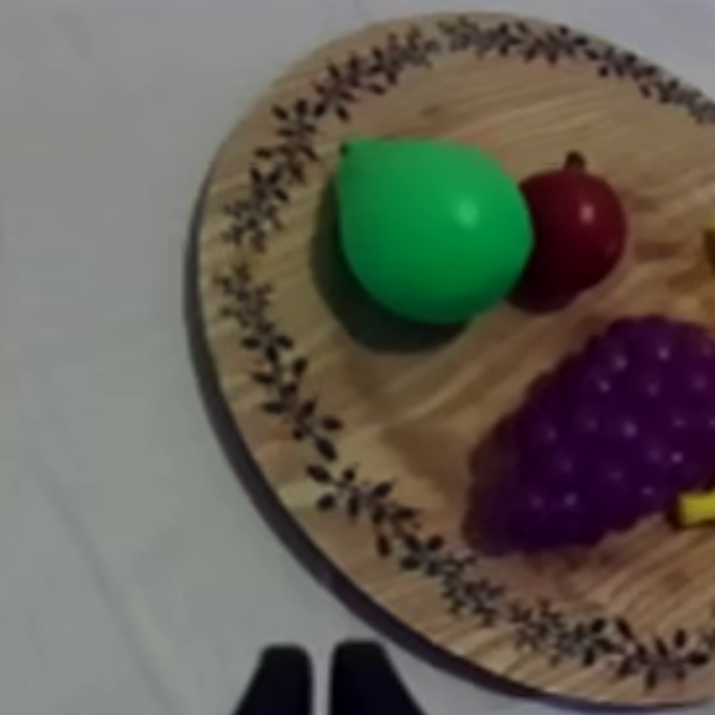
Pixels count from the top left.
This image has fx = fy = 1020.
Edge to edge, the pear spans 7.0 centimetres.
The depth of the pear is 34.8 centimetres.
